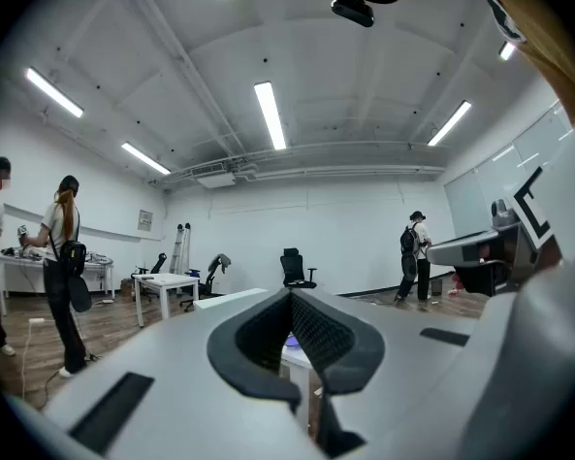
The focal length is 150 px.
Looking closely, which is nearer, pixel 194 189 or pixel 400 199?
pixel 400 199

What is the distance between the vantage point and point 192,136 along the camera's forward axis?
245.5 cm

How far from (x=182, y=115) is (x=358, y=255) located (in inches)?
182.45

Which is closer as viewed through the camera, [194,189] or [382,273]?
[382,273]

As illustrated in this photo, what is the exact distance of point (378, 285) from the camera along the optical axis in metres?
2.96

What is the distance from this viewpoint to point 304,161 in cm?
349.9

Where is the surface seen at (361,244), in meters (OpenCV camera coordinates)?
(1.690, 0.340, 3.146)

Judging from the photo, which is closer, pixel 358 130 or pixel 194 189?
pixel 358 130

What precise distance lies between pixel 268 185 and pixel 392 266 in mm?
3660

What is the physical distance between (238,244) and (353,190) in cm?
317.2

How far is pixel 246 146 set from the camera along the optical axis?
10.257 ft

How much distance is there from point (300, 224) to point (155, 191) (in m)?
4.46

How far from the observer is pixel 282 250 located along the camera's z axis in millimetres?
3369

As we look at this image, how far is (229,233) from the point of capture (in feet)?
11.82

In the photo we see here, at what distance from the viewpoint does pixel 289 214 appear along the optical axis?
3488 millimetres

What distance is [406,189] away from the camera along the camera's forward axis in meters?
3.17

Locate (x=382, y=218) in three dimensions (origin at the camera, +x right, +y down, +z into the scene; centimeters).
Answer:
(229.7, -24.3, 315.3)
